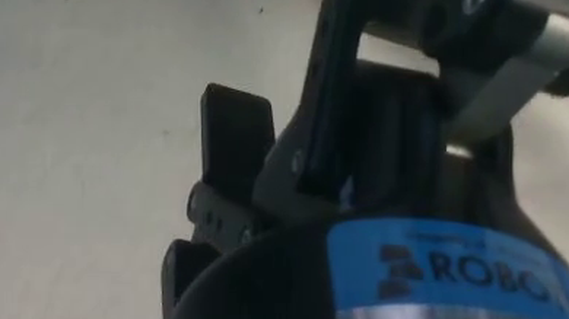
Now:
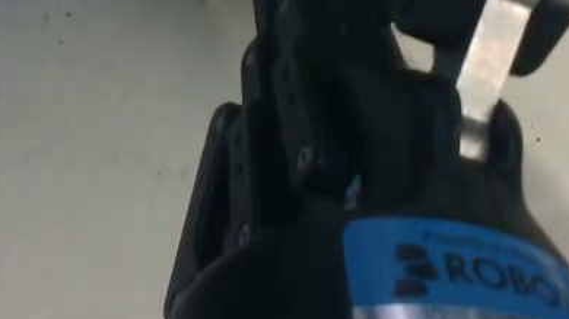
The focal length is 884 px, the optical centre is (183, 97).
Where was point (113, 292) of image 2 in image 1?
[120, 251]
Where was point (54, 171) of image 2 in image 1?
[60, 130]
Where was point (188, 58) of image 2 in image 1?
[197, 16]
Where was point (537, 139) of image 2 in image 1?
hidden
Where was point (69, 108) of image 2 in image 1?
[75, 67]
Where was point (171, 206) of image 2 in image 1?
[179, 165]
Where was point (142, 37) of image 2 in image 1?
out of view
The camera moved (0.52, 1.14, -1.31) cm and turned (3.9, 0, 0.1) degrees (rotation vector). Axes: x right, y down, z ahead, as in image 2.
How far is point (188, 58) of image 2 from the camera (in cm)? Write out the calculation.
Match in image 1: (197, 16)
Lens distortion: small
Corrected for the turn = (197, 16) rotated by (-3.9, 0, -0.1) degrees = (197, 76)
Shift in y = 76 − 58 = 18 px
Pixels from centre = 76 − 97 = -21 px
Depth = (focal length × move down − pixels from centre × move ahead) ÷ shift = (884 × 1.14 − (-21) × (-1.31)) ÷ 18 = (1007.76 − 27.51) ÷ 18 = 980.25 ÷ 18 = 54.5 cm
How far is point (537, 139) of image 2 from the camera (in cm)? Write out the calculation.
Match in image 1: hidden, so can't triangulate
Depth by eye ≈ 61.4 cm
